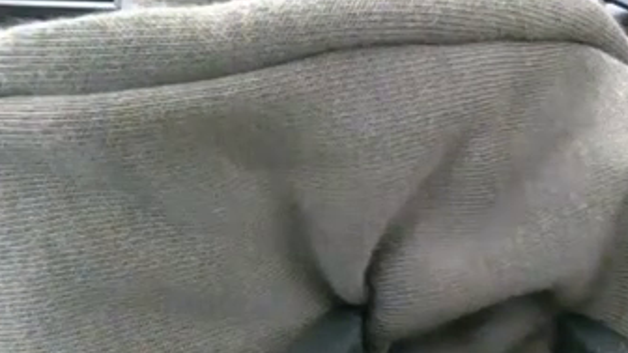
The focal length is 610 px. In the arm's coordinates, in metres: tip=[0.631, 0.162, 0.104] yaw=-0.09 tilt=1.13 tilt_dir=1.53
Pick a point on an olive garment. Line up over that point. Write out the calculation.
Olive garment: at (451, 333)
Spot straight below the gripper: (466, 336)
Offset right in the image ≈ -0.003 m
Offset up in the image ≈ -0.002 m
Image right, in the arm's axes = (cos(yaw), sin(yaw)) = (cos(-0.09), sin(-0.09)) = (0.996, -0.090)
Image up, in the arm's axes = (-sin(yaw), cos(yaw)) = (0.090, 0.996)
Move = offset right × image right + offset up × image up = -0.003 × (0.996, -0.090) + (-0.002) × (0.090, 0.996) = (-0.003, -0.002) m
Target = tip + move = (0.631, 0.162) + (-0.003, -0.002) = (0.628, 0.160) m
Distance to move = √((-0.003)² + (-0.002)²) = 0.004 m
Lined up before moving (within 0.02 m)? 0.004 < 0.02, so yes
